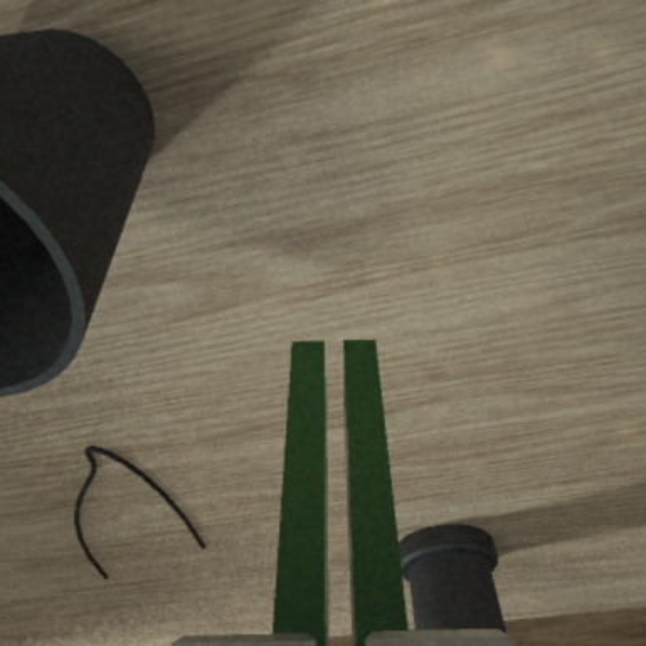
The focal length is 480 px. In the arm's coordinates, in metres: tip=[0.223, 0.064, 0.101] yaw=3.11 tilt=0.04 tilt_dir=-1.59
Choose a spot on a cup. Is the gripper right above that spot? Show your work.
Cup: pixel (49, 165)
Going straight down, the gripper lands at: (329, 142)
Error right in the image ≈ -0.064 m
Error up in the image ≈ 0.031 m (as if seen from straight overhead; perspective puts the point's pixel below the landing spot)
Image right, in the arm's axes = (cos(yaw), sin(yaw)) = (cos(3.11), sin(3.11)) = (-1.000, 0.032)
Image up, in the arm's axes = (-sin(yaw), cos(yaw)) = (-0.032, -1.000)
Move = error right × image right + error up × image up = -0.064 × (-1.000, 0.032) + 0.031 × (-0.032, -1.000) = (0.063, -0.033) m
Goal = tip + move = (0.223, 0.064) + (0.063, -0.033) = (0.286, 0.031) m
Length of the move = √(0.063² + (-0.033)²) = 0.071 m
Lined up (within 0.02 m)? 0.071 ≥ 0.02, so no
